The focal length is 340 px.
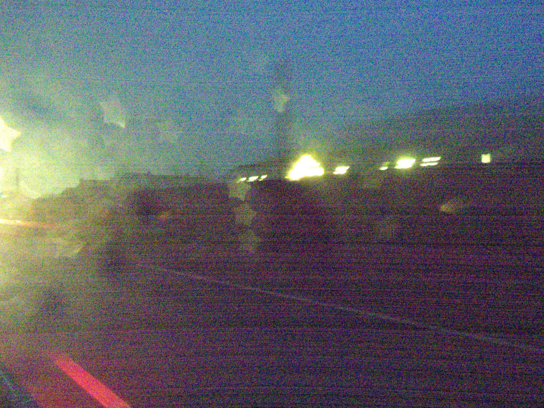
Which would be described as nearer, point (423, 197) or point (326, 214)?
point (423, 197)

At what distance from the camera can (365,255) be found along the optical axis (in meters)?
6.03

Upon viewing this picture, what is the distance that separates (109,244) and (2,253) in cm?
334

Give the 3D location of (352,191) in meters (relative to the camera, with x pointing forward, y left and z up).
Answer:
(7.32, -1.74, 0.26)

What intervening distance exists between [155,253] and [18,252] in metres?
5.36

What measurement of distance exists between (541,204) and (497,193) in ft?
1.92

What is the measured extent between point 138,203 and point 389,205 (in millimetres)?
10110

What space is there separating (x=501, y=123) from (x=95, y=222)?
53.8 feet

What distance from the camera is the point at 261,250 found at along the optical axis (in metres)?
7.95

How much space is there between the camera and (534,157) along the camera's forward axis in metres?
5.27

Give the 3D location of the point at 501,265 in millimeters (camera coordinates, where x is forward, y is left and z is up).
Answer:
(4896, -3287, -854)

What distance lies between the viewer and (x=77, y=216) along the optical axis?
17.9 m

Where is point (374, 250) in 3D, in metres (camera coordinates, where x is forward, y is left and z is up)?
(5.87, -1.77, -0.78)

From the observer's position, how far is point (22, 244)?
14.9 meters

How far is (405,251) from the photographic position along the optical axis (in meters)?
5.53

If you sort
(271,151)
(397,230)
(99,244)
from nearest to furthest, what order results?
(397,230) < (99,244) < (271,151)

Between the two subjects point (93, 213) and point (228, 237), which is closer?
point (228, 237)

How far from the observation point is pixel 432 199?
245 inches

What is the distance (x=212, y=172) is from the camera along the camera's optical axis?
61.8m

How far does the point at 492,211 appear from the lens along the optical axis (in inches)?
223

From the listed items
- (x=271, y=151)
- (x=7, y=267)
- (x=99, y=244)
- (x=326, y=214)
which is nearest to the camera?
(x=326, y=214)

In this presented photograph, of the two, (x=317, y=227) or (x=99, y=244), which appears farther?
(x=99, y=244)

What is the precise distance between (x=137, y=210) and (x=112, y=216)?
7.45 feet
